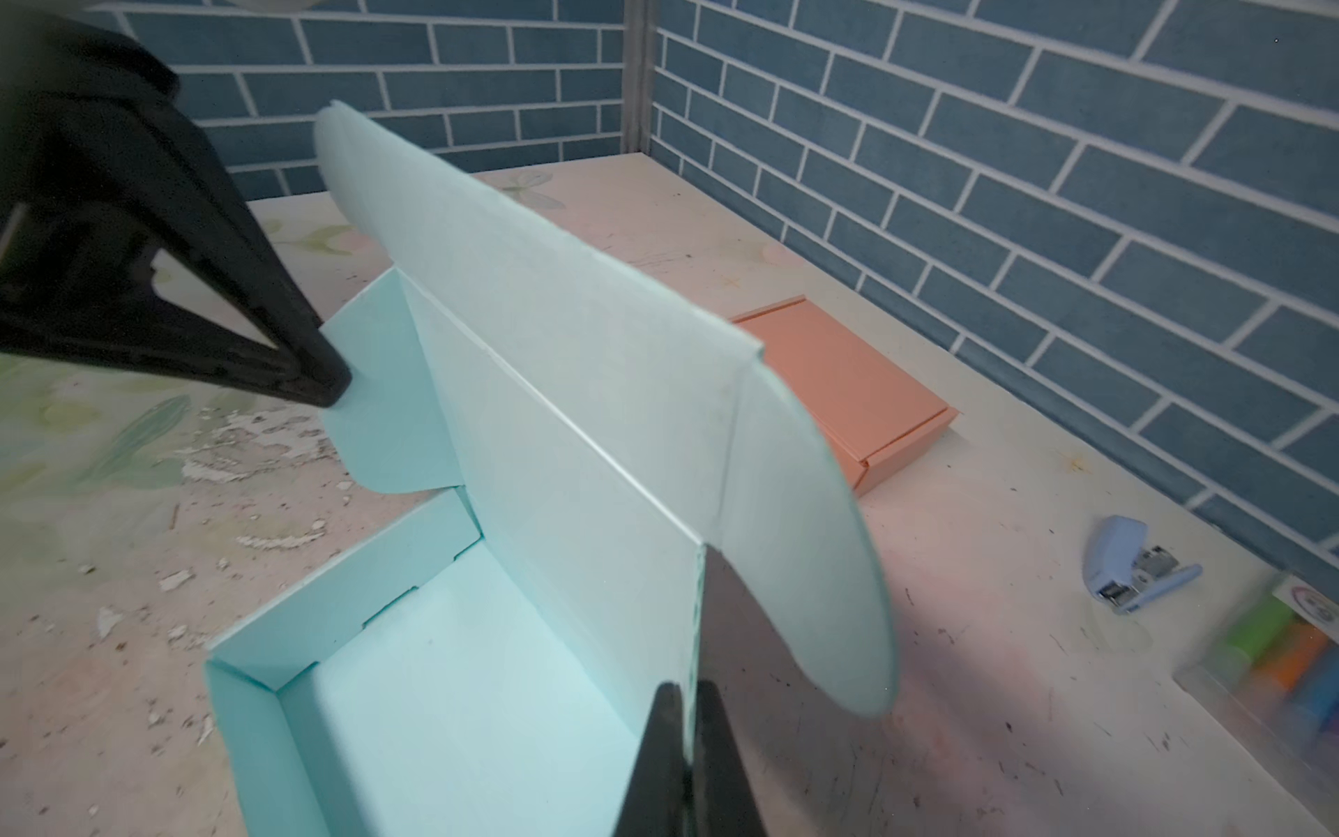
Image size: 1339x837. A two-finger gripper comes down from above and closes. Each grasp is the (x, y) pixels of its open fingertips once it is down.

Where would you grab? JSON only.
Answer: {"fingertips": [[1071, 528], [1167, 621]]}

